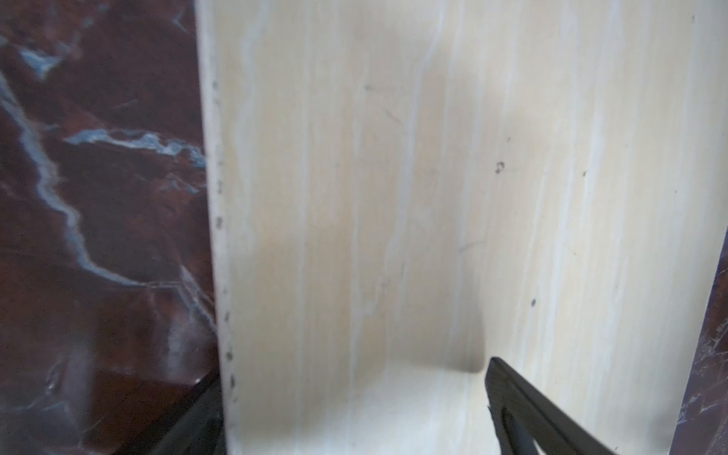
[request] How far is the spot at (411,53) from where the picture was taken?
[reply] ~7.6 centimeters
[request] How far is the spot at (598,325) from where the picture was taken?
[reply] ~12.1 centimeters
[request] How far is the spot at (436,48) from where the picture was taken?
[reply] ~7.8 centimeters
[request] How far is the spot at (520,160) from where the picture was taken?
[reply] ~9.4 centimeters
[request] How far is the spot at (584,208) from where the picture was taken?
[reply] ~10.9 centimeters
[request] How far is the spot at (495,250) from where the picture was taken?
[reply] ~9.6 centimeters
